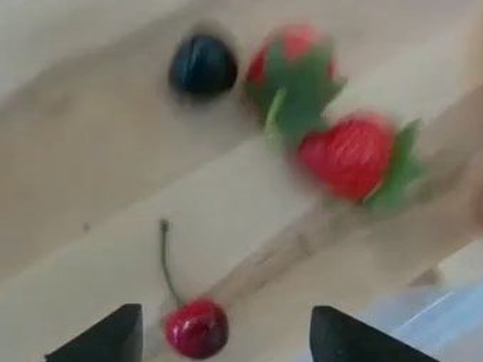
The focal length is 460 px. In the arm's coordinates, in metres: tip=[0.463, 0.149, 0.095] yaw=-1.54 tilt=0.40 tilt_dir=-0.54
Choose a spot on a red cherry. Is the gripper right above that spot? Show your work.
Red cherry: at (197, 327)
Going straight down, the gripper lands at: (162, 286)
Gap right in the picture ≈ 0.012 m
Gap up in the picture ≈ -0.015 m
Picture right, in the arm's axes = (cos(yaw), sin(yaw)) = (cos(-1.54), sin(-1.54)) = (0.031, -1.000)
Picture up, in the arm's axes = (-sin(yaw), cos(yaw)) = (1.000, 0.031)
Move = gap right × picture right + gap up × picture up = 0.012 × (0.031, -1.000) + (-0.015) × (1.000, 0.031) = (-0.015, -0.012) m
New position = tip + move = (0.463, 0.149) + (-0.015, -0.012) = (0.448, 0.137) m
Length of the move = √((-0.015)² + (-0.012)²) = 0.019 m
Lined up (within 0.02 m)? 0.019 < 0.02, so yes
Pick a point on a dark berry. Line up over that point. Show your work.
Dark berry: at (201, 66)
Going straight down, the gripper lands at: (162, 286)
Gap right in the picture ≈ 0.010 m
Gap up in the picture ≈ 0.085 m
Picture right, in the arm's axes = (cos(yaw), sin(yaw)) = (cos(-1.54), sin(-1.54)) = (0.031, -1.000)
Picture up, in the arm's axes = (-sin(yaw), cos(yaw)) = (1.000, 0.031)
Move = gap right × picture right + gap up × picture up = 0.010 × (0.031, -1.000) + 0.085 × (1.000, 0.031) = (0.085, -0.007) m
New position = tip + move = (0.463, 0.149) + (0.085, -0.007) = (0.548, 0.142) m
Length of the move = √(0.085² + (-0.007)²) = 0.085 m
Lined up to begin with (within 0.02 m)? 0.085 ≥ 0.02, so no
